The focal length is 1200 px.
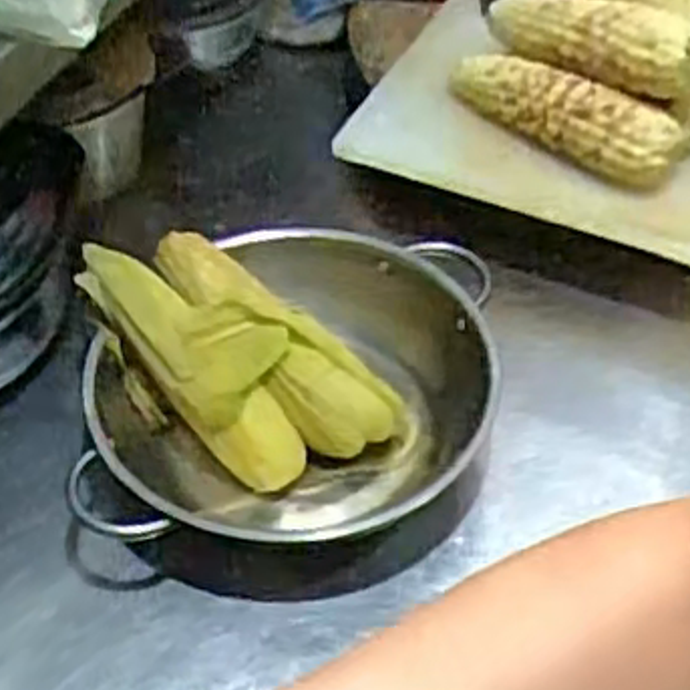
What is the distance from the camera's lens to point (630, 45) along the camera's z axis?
0.90 m

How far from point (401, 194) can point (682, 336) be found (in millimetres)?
314

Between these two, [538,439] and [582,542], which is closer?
[582,542]

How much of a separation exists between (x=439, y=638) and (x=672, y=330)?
2.074 ft

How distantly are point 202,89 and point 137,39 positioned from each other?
0.597ft

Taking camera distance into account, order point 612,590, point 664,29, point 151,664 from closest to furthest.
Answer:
point 612,590
point 151,664
point 664,29

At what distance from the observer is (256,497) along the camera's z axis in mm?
796

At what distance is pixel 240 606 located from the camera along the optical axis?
745 millimetres

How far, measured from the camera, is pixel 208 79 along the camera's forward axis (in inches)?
45.23

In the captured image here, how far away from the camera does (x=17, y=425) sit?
85.7cm

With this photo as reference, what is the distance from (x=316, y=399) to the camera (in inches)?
31.40

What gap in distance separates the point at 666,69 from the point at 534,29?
10.9 cm

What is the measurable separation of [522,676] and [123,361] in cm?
51.9

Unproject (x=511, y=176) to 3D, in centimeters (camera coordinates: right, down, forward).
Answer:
(12.5, -12.6, 91.2)

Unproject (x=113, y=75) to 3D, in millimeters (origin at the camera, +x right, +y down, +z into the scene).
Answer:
(-184, -214, 956)

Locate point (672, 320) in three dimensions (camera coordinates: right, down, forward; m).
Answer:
(0.255, -0.018, 0.949)

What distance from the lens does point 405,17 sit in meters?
1.13

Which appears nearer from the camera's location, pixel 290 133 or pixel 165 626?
pixel 165 626

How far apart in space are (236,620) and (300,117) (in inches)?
24.08

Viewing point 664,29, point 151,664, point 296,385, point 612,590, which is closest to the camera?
point 612,590

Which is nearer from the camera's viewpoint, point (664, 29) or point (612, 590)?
point (612, 590)

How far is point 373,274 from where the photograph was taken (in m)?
0.88

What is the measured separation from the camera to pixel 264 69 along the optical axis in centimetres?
117.6
